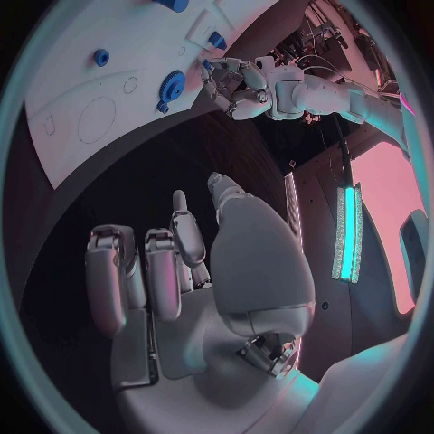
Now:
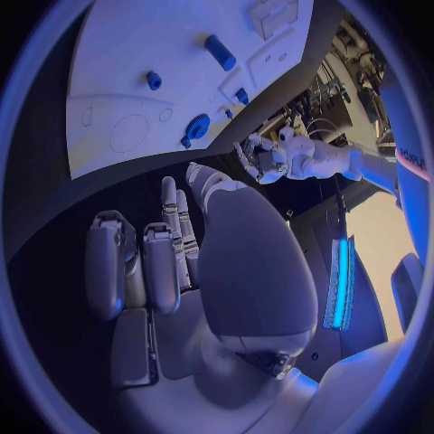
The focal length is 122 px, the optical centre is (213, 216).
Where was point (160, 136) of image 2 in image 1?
[132, 110]
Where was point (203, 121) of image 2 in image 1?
[177, 78]
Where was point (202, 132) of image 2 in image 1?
[177, 91]
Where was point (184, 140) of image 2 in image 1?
[161, 105]
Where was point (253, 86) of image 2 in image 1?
[229, 27]
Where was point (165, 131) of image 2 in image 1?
[135, 103]
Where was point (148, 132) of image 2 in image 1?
[117, 110]
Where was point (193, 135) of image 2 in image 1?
[168, 97]
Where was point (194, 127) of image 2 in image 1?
[168, 88]
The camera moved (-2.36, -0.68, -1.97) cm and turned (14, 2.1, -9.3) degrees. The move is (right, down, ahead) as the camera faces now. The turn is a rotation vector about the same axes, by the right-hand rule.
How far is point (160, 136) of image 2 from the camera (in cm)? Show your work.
Same point in image 1: (132, 110)
Lens distortion: too large to triangulate
Estimated depth ~ 20.3 cm
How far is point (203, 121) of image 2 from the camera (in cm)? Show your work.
Same point in image 1: (177, 78)
Lens distortion: too large to triangulate
Estimated depth ~ 23.2 cm
